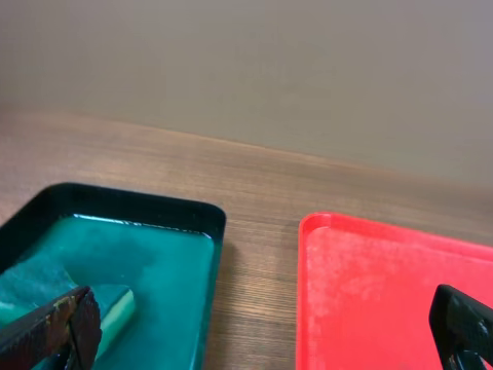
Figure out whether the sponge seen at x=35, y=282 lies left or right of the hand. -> Left
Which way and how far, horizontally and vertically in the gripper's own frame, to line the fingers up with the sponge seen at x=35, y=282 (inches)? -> Left: 6.8 in and down: 4.0 in
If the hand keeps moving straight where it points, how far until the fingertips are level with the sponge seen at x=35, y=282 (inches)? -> 4.7 in
